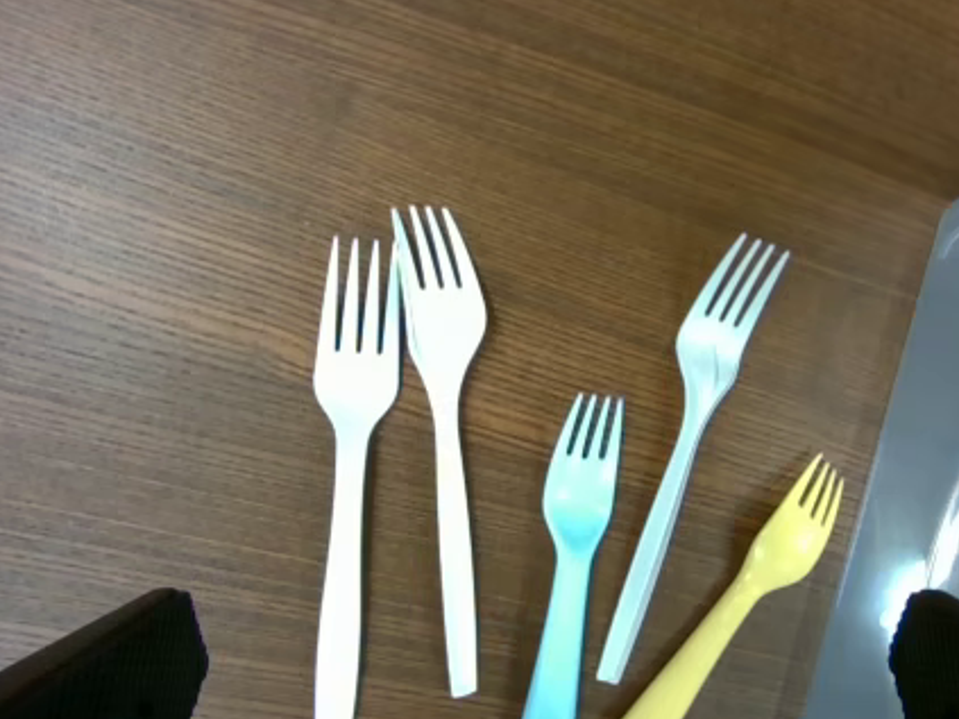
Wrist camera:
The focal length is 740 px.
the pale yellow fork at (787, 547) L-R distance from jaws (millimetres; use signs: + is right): +87
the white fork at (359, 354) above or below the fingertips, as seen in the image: above
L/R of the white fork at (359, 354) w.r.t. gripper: left
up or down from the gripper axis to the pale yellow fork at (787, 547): down
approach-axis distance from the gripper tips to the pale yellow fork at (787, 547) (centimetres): 14.4
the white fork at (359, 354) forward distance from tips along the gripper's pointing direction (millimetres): 148
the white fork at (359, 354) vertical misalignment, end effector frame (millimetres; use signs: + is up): -32
